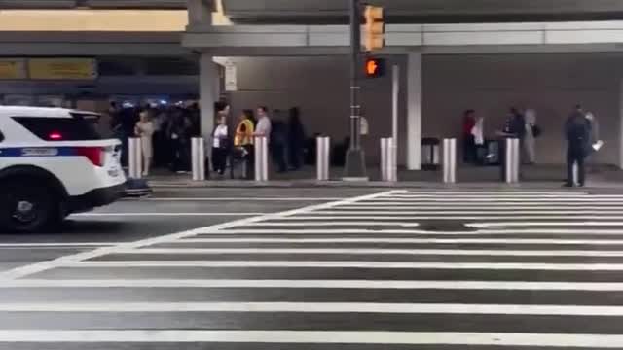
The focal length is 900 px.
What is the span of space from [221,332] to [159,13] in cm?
2406

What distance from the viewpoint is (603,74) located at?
29234mm

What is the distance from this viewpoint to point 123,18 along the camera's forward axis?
97.3ft

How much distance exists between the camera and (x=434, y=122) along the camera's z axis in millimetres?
29859

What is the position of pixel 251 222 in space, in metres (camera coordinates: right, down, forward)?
(-0.97, 0.77, 14.63)

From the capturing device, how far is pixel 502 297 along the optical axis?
840cm

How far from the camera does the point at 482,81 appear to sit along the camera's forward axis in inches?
1169

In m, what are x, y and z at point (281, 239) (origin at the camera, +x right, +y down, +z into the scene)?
(-0.41, 0.90, 12.47)

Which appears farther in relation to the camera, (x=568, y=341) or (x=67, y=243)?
(x=67, y=243)

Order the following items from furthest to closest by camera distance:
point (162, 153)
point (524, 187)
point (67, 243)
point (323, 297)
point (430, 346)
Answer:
point (162, 153) > point (524, 187) > point (67, 243) > point (323, 297) > point (430, 346)

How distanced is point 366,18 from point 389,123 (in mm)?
8350

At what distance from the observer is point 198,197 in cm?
1912

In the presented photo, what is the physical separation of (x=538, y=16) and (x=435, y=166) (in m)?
6.08

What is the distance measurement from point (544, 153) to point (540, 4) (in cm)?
514

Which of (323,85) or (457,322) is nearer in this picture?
(457,322)

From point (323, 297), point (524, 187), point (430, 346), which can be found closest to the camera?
point (430, 346)

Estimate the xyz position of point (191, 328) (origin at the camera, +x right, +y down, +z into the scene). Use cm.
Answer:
(-97, 123, 726)

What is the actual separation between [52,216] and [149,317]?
6182 mm

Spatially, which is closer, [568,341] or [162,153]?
[568,341]

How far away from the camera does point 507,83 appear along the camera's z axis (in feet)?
97.4

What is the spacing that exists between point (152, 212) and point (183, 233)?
313 cm

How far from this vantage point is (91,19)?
29438 mm

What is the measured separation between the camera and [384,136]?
2998 centimetres
